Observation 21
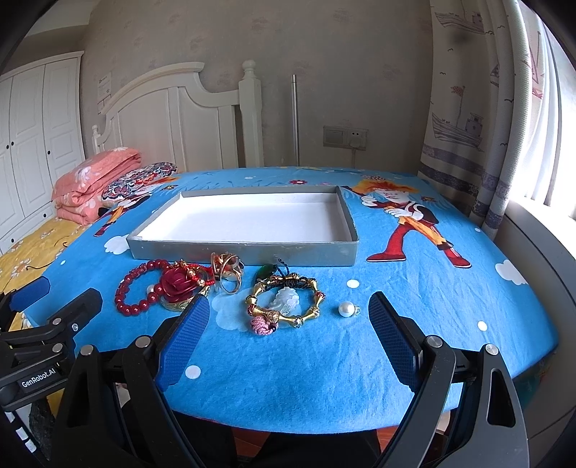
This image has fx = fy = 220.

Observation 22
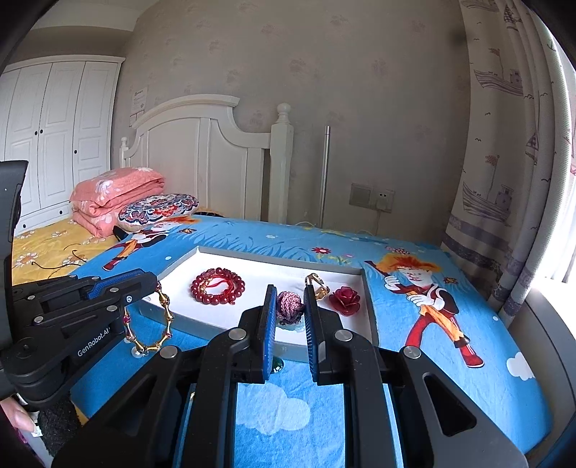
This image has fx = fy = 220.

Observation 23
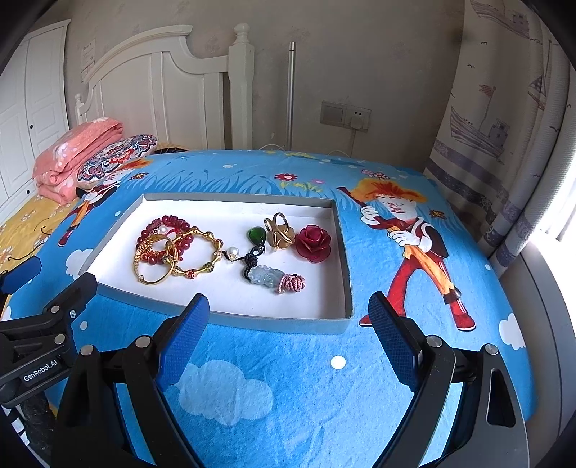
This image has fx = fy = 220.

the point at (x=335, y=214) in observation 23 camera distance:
26.8cm
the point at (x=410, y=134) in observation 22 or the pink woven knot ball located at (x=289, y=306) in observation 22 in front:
The pink woven knot ball located at (x=289, y=306) in observation 22
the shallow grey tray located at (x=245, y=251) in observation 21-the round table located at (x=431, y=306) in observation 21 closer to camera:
The round table
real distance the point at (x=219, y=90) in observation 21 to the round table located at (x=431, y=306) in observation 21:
110.0cm
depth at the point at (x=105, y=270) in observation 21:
23.2cm
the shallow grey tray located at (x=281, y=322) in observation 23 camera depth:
16.2cm
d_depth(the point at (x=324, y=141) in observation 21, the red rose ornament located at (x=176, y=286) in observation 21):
65.2cm
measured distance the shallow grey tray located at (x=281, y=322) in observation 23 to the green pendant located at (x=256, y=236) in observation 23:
12.3cm
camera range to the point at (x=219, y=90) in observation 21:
82.9cm
